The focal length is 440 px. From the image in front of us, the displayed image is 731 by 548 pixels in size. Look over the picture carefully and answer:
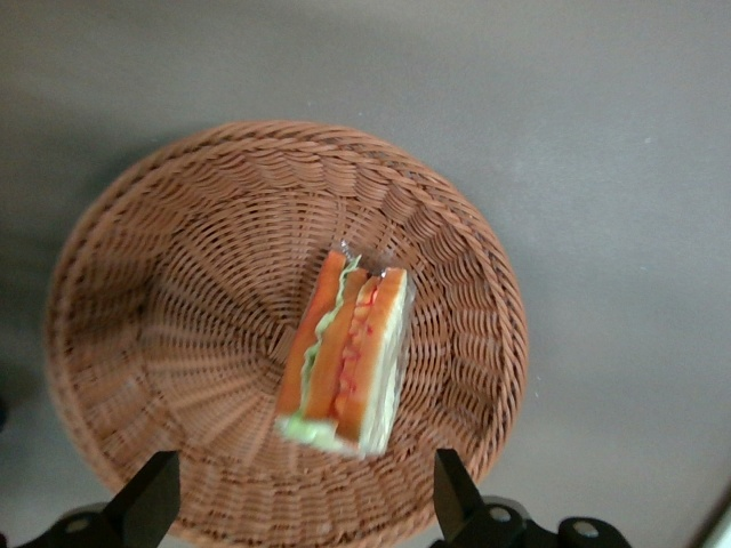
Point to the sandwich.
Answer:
(345, 356)

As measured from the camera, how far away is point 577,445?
13.85 inches

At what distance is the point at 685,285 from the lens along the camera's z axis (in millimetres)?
321

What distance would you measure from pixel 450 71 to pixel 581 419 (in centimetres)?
27.6

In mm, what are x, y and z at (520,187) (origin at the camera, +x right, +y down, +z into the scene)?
(102, -62, 299)

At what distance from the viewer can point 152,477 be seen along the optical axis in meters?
0.12

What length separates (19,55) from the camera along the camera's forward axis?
0.877ft

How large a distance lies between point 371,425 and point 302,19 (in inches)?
9.43

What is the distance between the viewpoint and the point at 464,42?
275 millimetres

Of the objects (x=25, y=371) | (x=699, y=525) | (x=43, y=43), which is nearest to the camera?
(x=43, y=43)

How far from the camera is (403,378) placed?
30.7 cm

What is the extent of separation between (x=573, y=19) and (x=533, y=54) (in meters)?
0.03

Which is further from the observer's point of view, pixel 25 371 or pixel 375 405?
pixel 25 371

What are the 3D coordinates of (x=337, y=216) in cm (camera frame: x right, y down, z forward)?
(-2.0, -4.1, 28.6)

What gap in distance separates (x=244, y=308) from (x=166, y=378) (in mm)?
78

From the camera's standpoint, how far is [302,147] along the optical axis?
0.24m

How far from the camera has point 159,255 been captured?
0.947 ft

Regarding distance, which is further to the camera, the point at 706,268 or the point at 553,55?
the point at 706,268
